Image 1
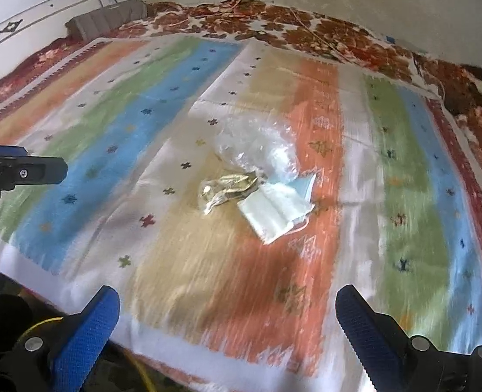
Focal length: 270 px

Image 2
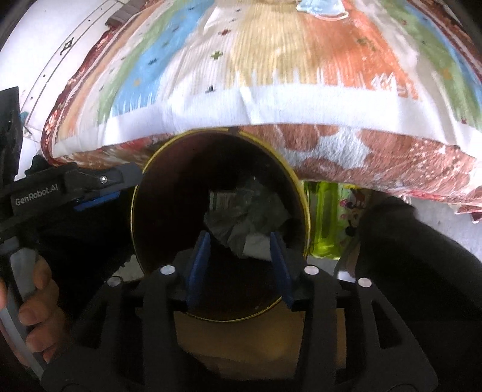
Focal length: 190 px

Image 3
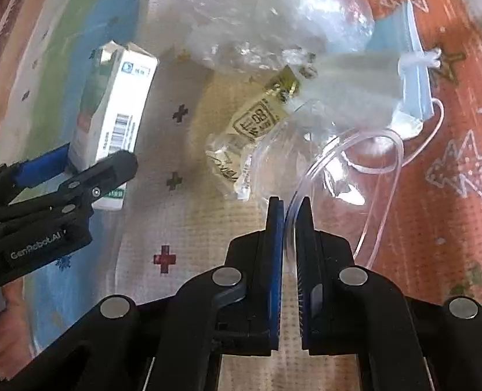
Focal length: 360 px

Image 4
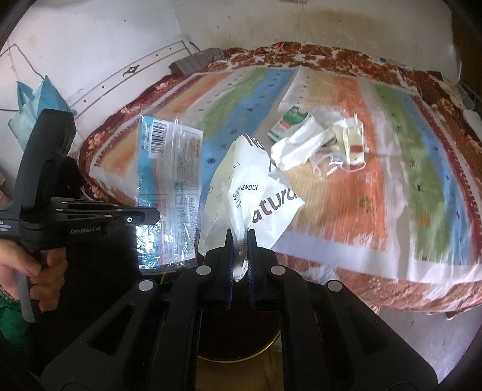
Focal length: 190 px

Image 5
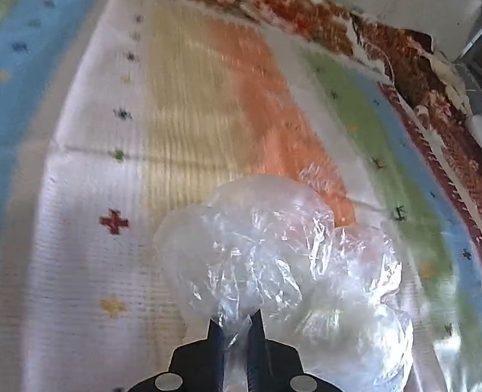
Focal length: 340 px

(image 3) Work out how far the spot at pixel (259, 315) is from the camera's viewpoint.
About 7.9 centimeters.

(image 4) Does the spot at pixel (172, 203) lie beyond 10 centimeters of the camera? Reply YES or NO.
YES

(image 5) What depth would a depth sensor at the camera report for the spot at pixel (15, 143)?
About 22.0 centimeters.

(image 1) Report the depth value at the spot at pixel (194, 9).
Close to 99.7 centimeters.

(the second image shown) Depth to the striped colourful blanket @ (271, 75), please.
Close to 15.8 centimeters.

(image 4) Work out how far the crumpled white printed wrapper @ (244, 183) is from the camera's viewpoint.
Maybe 13.8 centimeters.

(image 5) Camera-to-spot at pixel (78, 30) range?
Approximately 35.1 centimeters.

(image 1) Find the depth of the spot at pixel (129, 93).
The spot at pixel (129, 93) sits about 54.8 centimeters away.

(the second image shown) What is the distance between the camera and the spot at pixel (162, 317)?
That's 5.0 centimeters.

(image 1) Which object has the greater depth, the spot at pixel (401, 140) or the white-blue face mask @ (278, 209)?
The spot at pixel (401, 140) is farther.

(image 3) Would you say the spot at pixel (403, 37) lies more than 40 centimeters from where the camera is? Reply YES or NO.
NO

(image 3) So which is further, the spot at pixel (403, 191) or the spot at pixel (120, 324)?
The spot at pixel (403, 191) is more distant.

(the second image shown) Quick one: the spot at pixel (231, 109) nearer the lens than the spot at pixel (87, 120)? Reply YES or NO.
YES

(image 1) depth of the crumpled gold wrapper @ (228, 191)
The depth is 33.3 centimeters.

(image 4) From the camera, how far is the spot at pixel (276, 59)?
86.7 centimeters.

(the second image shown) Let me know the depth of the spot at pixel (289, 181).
The depth is 17.8 centimeters.

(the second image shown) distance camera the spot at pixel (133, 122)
Looks like 23.2 centimeters.

